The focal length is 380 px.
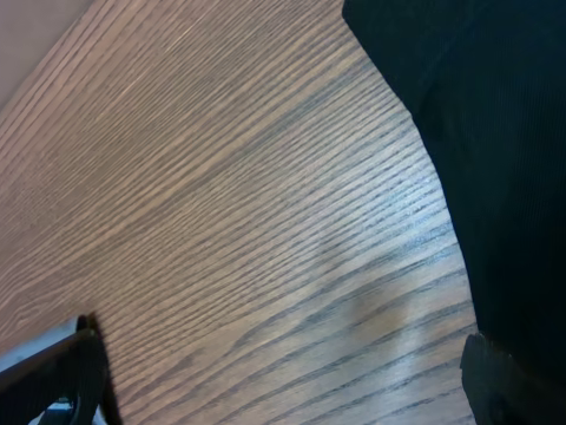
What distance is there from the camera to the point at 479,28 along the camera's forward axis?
0.471 feet

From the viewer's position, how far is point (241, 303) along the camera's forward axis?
20.6 centimetres

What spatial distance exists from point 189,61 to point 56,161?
136mm

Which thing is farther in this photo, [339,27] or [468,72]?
[339,27]

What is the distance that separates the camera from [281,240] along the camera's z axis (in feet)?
0.645

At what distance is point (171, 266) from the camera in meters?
0.229

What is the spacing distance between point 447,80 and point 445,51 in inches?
0.46

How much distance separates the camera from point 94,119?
0.870ft

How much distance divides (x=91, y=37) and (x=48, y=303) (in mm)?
196

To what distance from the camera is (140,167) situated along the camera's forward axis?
24.3cm

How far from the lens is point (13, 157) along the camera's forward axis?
309mm

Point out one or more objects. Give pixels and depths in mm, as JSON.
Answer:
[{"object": "black garment", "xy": [547, 154], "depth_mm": 136}]

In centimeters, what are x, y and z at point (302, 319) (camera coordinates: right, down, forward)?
(1.0, 5.3, 18.9)

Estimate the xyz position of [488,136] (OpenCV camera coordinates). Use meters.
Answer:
(0.079, -0.029, 0.146)

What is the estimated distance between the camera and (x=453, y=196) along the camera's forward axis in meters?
0.158

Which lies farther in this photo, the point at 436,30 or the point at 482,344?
the point at 436,30

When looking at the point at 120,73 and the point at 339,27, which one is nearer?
the point at 339,27

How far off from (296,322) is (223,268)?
5.1cm
